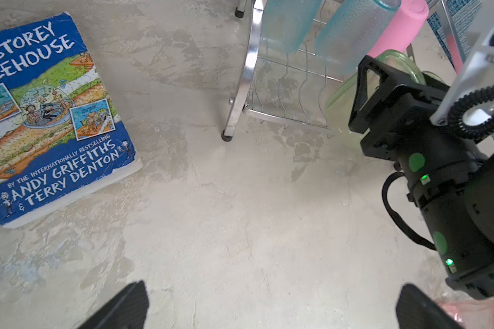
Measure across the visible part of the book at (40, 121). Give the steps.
True span ≈ 20.0 cm
Opposite edges: (3, 30), (73, 201)
Span in the image = sqrt((73 - 3)^2 + (201 - 30)^2) = 185 px
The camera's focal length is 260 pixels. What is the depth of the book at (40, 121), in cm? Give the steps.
Distance = focal length * true span / span in the image = 260 * 20.0 / 185 = 28.1 cm
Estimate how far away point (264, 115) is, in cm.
30.8
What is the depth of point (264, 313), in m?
0.309
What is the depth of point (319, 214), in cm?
38.0
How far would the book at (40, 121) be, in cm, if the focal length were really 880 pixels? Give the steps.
Distance = focal length * true span / span in the image = 880 * 20.0 / 185 = 95.1 cm
